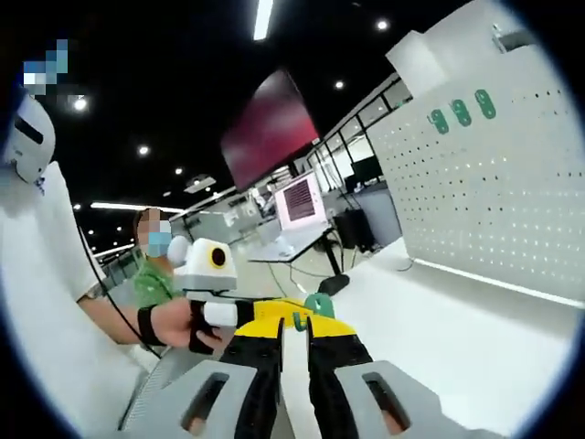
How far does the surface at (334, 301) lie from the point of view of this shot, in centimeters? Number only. 46.6
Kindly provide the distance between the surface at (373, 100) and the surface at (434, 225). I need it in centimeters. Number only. 419.7
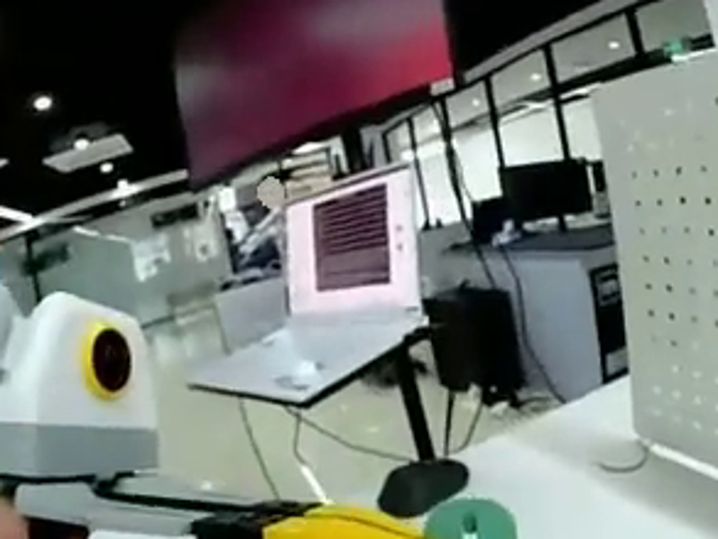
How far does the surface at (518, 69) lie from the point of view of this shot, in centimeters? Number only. 472.9
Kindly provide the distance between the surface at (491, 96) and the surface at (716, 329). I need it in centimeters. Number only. 529.7
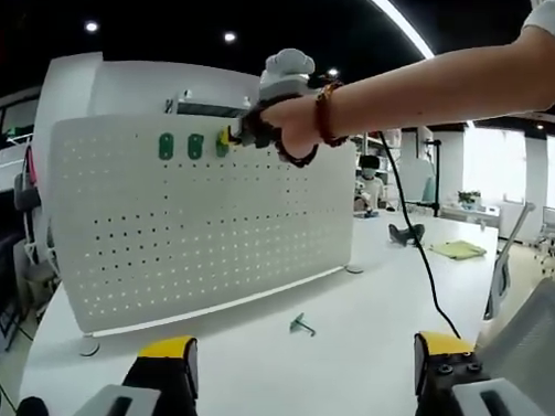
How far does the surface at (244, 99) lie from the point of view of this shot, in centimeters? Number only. 238.6
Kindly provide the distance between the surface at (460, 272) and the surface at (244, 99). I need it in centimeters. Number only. 249.6
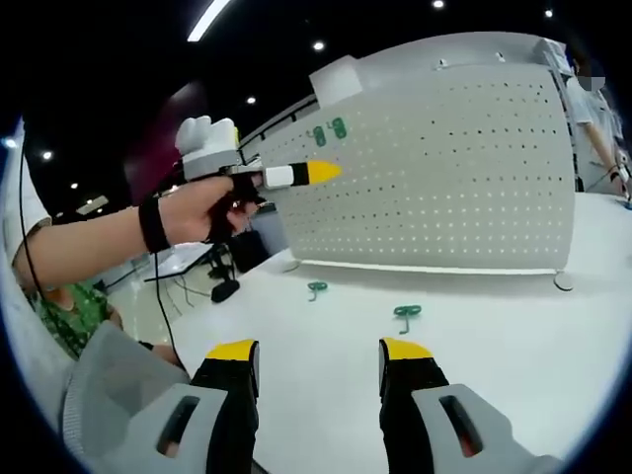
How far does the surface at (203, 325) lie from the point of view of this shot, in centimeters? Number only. 42.2
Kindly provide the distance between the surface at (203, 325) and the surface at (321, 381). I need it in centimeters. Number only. 34.2
